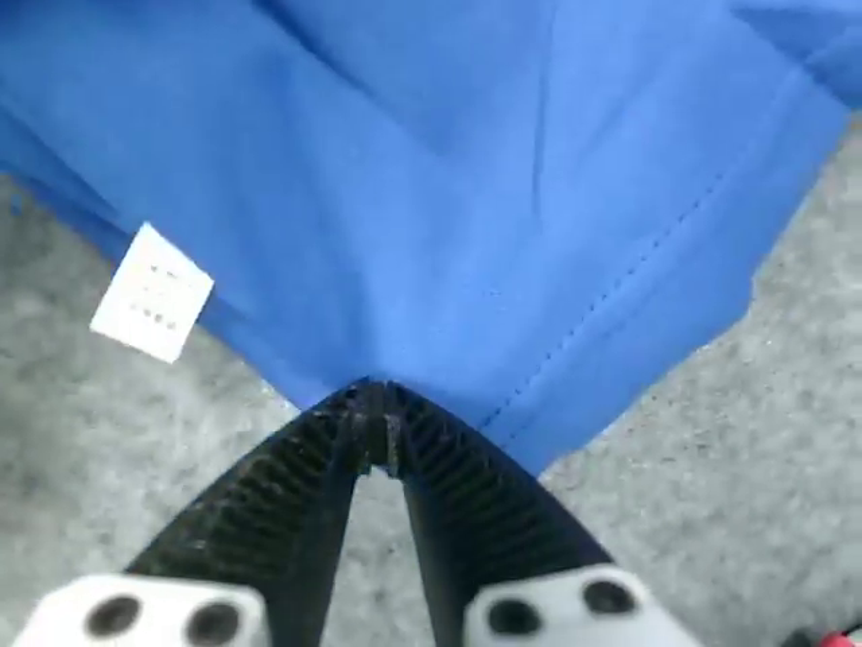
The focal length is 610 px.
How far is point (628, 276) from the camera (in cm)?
13.5
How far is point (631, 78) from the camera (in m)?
0.127
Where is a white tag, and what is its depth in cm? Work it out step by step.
Position in the image: (154, 291)
Endpoints: (131, 345), (178, 250)
Size in the image = sqrt((178 - 131)**2 + (345 - 250)**2) = 106 px
Real size ~ 2.4 cm
Distance = focal length * real size / size in the image = 610 * 2.4 / 106 = 13.8 cm
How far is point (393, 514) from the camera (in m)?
0.154
